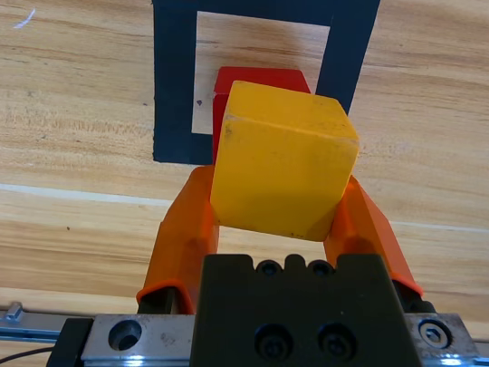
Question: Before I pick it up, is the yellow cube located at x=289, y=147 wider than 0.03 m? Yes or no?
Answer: yes

